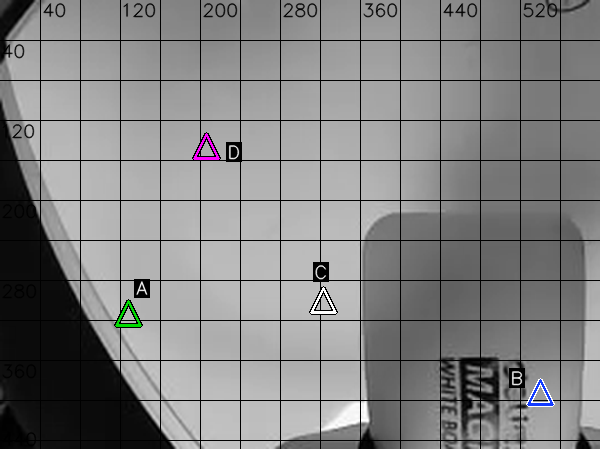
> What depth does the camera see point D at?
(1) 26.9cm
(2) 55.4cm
1
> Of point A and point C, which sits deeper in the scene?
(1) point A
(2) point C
1
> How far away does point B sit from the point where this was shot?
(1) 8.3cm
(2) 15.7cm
1
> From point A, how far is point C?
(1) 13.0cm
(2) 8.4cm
1
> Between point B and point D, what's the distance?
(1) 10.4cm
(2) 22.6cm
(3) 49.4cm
2
